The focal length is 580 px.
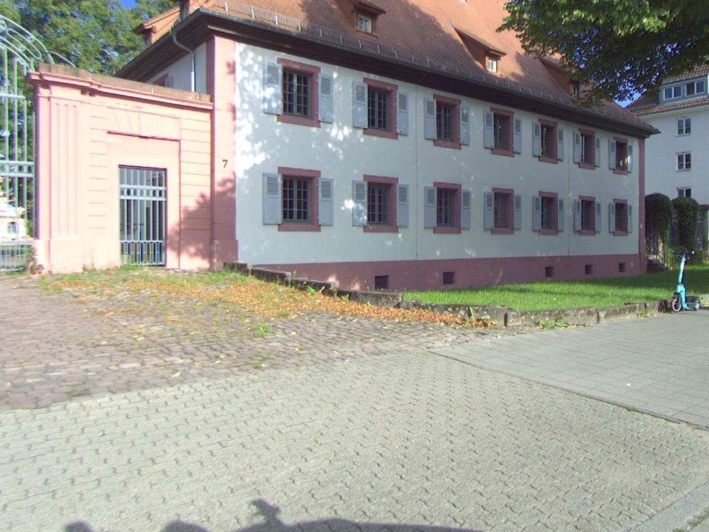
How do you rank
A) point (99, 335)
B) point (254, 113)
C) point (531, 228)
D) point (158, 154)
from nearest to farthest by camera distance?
1. point (99, 335)
2. point (158, 154)
3. point (254, 113)
4. point (531, 228)

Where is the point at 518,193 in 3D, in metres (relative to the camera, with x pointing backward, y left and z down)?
(-22.44, -6.50, -2.75)

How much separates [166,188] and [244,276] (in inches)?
127

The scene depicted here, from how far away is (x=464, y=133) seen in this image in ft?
67.8

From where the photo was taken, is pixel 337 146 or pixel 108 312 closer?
pixel 108 312

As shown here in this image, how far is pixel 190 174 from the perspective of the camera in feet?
49.7

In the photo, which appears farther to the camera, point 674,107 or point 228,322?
point 674,107

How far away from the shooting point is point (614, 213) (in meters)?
26.9

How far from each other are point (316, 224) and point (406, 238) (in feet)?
11.6

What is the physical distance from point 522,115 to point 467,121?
3208mm

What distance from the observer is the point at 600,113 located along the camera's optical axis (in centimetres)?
2522

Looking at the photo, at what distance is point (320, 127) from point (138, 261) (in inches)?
254

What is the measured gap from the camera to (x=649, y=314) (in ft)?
35.4

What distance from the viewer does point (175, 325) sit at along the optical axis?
27.4 ft

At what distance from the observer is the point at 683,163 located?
144 feet

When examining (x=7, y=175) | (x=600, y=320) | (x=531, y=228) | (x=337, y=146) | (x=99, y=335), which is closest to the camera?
(x=99, y=335)

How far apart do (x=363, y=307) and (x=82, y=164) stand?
25.3 feet

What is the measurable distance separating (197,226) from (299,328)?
7.77 meters

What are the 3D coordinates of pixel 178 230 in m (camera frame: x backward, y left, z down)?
(-15.12, 4.45, -0.89)

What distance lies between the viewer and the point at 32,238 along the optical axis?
13479 millimetres

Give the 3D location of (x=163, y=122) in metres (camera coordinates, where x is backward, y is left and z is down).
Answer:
(-14.73, 4.74, -3.44)

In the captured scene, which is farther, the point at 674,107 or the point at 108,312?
the point at 674,107

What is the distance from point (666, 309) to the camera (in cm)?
1156
